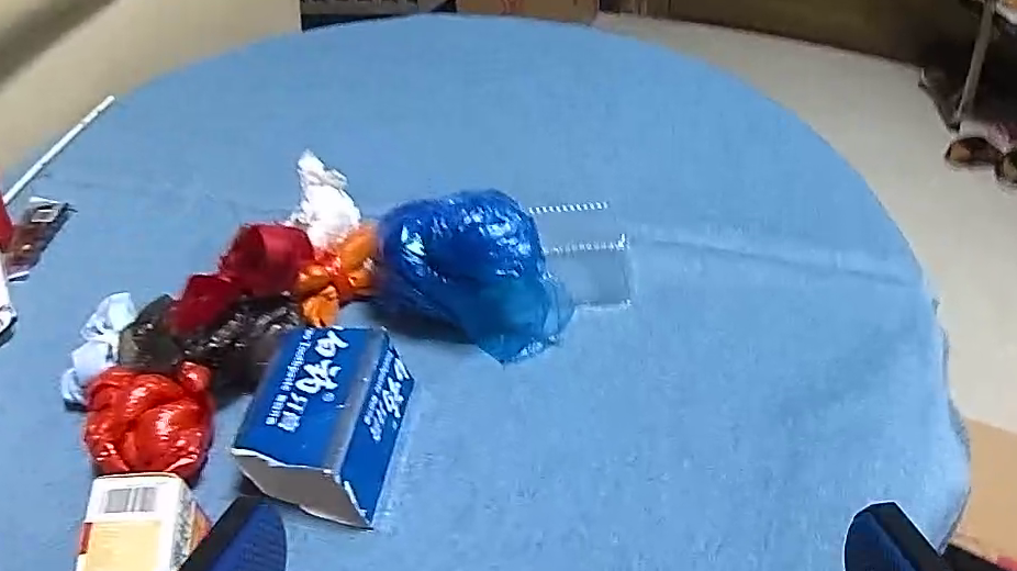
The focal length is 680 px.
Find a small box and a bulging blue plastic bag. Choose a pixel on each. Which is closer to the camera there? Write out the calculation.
Small box: at (320, 425), depth ≈ 28.1 cm
Bulging blue plastic bag: at (460, 257), depth ≈ 34.3 cm
Comparison: 28.1 < 34.3
Closer to the camera: small box
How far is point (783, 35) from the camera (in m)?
2.45
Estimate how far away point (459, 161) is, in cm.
51.9
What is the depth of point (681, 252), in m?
0.44
